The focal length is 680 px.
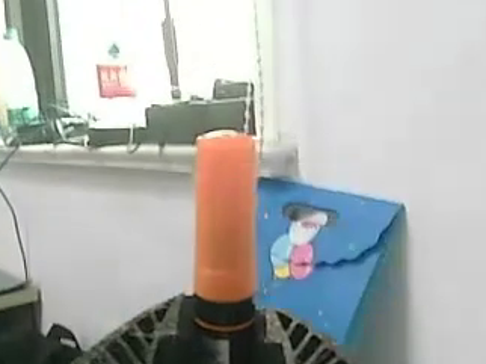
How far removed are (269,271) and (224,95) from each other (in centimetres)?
26.7

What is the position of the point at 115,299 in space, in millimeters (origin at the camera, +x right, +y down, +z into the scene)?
(-191, 177, 1032)

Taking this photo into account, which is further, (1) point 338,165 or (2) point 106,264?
(2) point 106,264

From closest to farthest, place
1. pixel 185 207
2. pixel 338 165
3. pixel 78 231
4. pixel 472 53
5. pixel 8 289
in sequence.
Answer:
pixel 472 53
pixel 338 165
pixel 185 207
pixel 78 231
pixel 8 289

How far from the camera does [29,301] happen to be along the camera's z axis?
1.252 m

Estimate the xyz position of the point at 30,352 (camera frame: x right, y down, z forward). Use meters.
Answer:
(-0.325, 0.262, 1.067)

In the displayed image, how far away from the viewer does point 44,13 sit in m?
1.348

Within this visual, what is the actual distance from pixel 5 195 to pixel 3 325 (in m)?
0.255

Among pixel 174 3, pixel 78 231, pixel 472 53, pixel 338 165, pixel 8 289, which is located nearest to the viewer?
pixel 472 53

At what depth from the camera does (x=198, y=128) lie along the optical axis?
82.0 cm

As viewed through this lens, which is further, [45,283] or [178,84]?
[45,283]

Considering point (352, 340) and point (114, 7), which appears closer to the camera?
point (352, 340)

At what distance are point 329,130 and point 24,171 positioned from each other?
753mm

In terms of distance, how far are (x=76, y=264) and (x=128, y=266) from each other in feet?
0.581

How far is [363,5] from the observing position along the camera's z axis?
2.021 ft

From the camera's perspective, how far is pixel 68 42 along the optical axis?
1.325m

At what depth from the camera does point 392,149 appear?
60.3cm

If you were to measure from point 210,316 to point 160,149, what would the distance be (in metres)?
0.742

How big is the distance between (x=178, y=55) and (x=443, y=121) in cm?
51.3

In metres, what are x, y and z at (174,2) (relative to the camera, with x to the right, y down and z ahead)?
(-0.097, -0.256, 0.979)

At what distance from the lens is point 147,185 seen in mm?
922

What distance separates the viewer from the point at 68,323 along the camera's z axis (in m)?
1.175

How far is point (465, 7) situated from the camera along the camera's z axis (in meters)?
0.533
